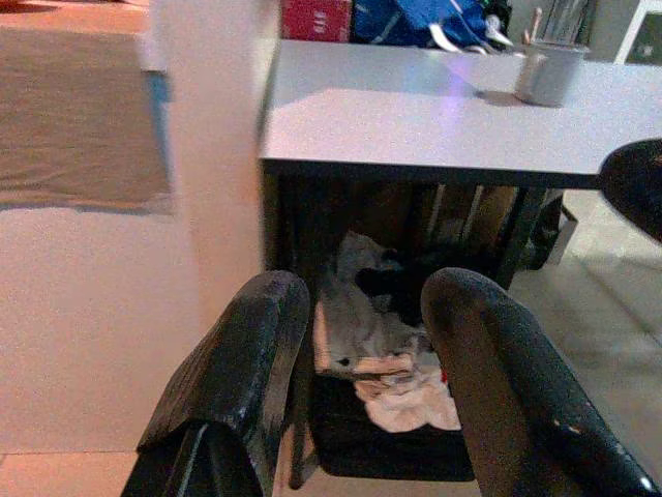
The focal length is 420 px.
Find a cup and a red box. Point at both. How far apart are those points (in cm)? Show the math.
Cup: at (550, 66), depth ≈ 56.7 cm
Red box: at (308, 20), depth ≈ 92.2 cm
Offset in the image plane ≈ 43.2 cm
Depth offset = 92.2 − 56.7 = 35.5 cm
Straight-line distance = √(offset in the image plane² + depth offset²) = √(43.2² + 35.5²) = 55.9 cm
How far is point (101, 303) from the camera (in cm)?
60.8
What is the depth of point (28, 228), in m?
0.52
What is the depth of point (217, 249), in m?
0.55
